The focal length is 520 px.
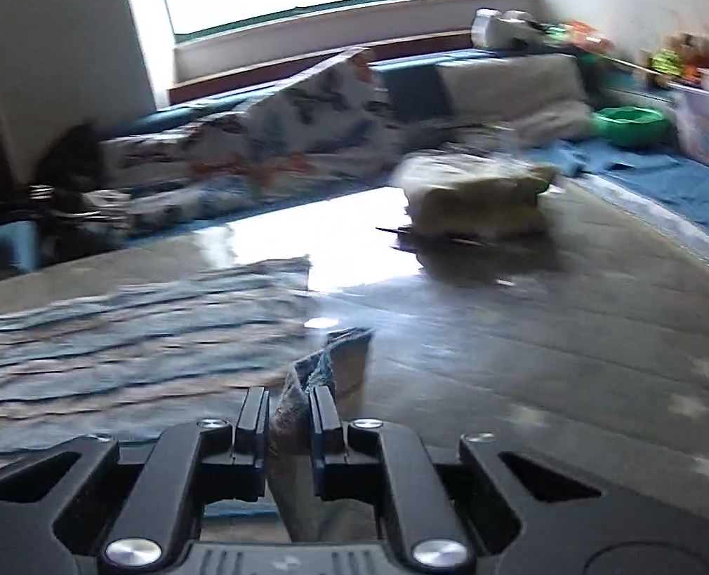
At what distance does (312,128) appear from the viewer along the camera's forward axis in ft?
6.176

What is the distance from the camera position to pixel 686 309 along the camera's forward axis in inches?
12.67

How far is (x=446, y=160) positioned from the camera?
1.942 ft

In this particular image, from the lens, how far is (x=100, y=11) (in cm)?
176.8

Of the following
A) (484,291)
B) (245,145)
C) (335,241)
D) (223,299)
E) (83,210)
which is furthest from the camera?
(245,145)

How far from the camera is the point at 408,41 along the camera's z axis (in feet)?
7.211

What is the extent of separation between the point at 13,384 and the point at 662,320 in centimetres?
51.3

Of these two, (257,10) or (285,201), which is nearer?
(285,201)

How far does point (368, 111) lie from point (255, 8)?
1.220m

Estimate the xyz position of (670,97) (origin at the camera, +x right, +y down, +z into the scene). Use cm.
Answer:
(115.6, -65.8, 152.3)

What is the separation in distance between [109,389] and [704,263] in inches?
19.25

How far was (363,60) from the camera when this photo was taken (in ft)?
6.128

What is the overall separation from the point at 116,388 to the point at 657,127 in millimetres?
1833

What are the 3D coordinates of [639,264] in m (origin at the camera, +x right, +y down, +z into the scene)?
(0.238, -0.017, 0.386)

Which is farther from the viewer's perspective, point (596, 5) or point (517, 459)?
point (596, 5)

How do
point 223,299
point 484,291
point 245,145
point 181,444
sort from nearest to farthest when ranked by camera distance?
point 181,444 < point 484,291 < point 223,299 < point 245,145

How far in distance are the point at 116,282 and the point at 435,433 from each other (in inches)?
16.24

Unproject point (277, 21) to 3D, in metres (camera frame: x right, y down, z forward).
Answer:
(-0.369, -1.391, 2.446)

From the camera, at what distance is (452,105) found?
6.532ft

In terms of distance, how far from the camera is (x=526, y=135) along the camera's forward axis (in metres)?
1.825

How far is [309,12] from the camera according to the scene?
2542 mm

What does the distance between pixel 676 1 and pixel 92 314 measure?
2.163 metres

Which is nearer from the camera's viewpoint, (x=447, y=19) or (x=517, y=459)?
(x=517, y=459)
